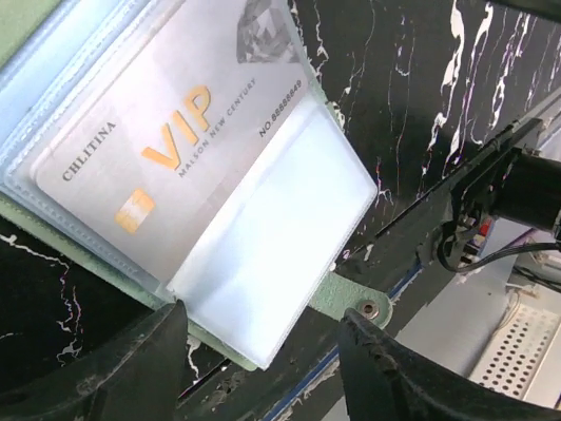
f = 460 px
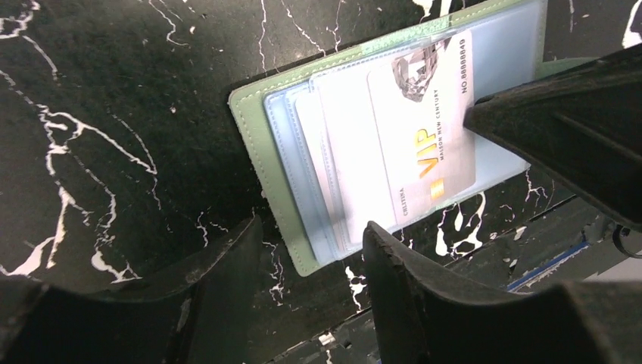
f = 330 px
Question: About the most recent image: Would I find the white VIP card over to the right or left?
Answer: Right

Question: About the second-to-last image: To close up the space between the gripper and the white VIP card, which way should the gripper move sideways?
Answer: Left

